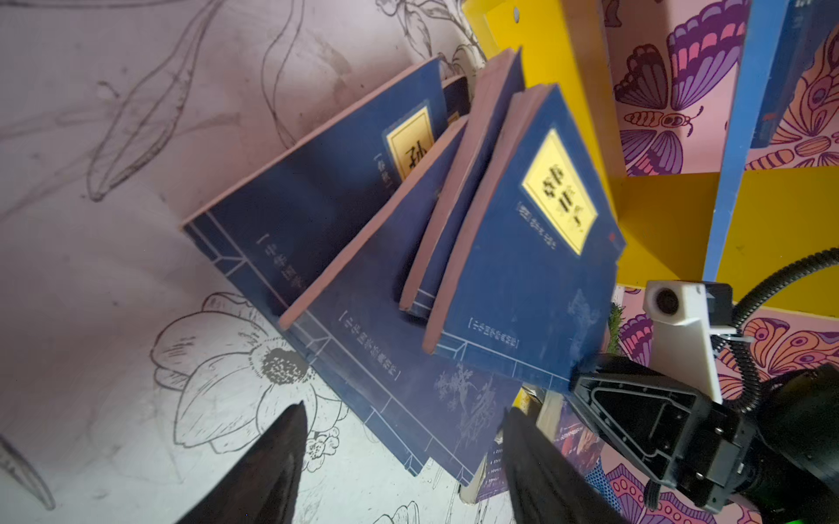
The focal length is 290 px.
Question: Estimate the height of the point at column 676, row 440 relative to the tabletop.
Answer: 12.9 centimetres.

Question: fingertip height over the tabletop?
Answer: 6.6 centimetres.

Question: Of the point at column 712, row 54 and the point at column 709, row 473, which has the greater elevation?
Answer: The point at column 709, row 473.

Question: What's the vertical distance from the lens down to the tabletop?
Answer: 12.8 centimetres.

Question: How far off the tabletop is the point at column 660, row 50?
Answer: 5.1 centimetres.

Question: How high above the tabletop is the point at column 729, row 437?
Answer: 15.2 centimetres.

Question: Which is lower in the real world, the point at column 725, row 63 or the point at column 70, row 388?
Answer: The point at column 70, row 388.

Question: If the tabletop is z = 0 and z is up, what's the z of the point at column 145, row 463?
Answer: 0.0 centimetres.

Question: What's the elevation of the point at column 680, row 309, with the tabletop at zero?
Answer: 12.0 centimetres.

